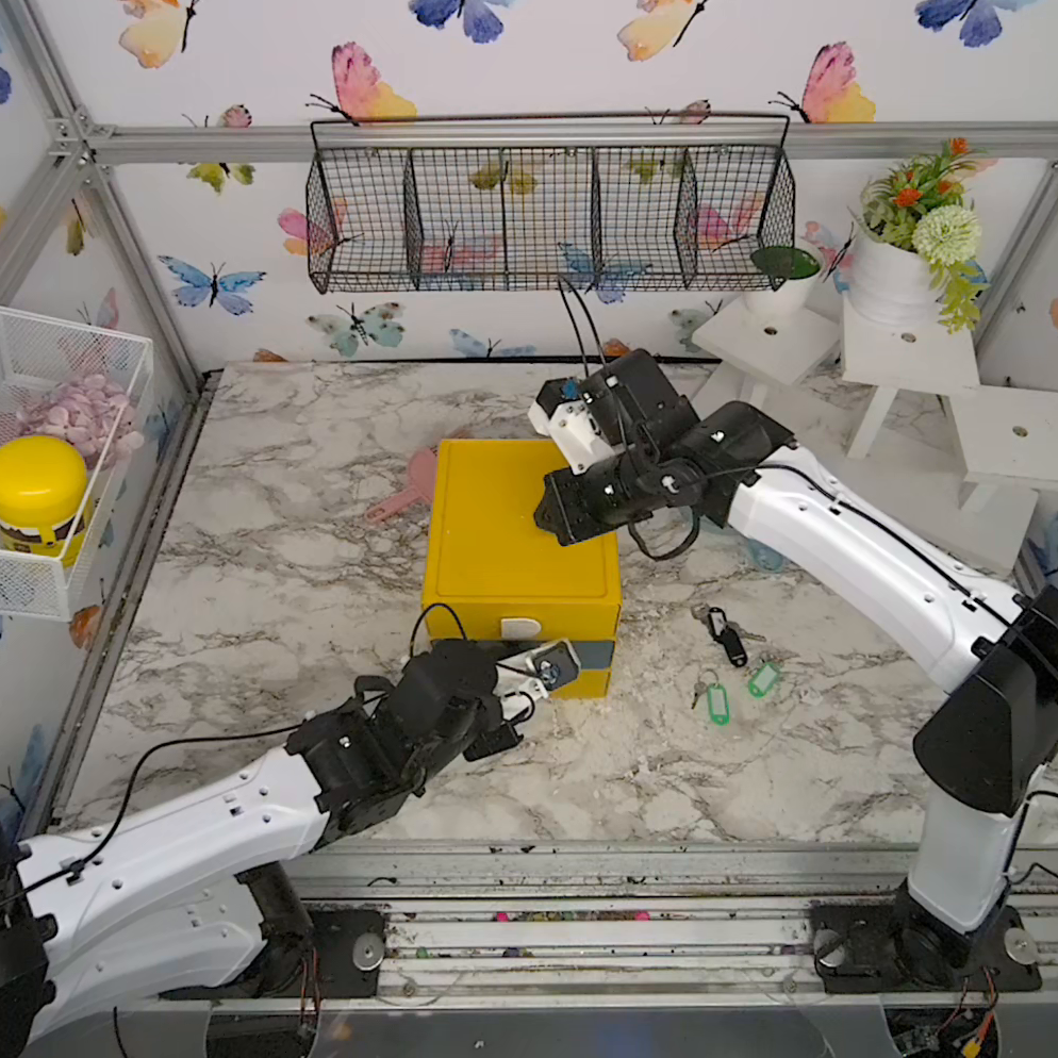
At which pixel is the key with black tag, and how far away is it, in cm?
(732, 639), 96.0 cm
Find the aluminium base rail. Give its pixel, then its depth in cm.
(467, 927), 77.8 cm
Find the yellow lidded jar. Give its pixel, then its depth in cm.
(37, 489), 64.2 cm
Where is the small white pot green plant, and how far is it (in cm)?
(783, 273), 103.6 cm
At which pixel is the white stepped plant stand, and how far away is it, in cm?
(882, 360), 94.0 cm
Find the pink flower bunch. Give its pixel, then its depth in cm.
(93, 413), 70.4 cm
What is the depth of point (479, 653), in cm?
64.2
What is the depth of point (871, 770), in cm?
86.8
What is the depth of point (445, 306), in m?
1.210
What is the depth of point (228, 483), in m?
1.113
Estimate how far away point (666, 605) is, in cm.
99.0
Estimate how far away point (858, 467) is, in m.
1.105
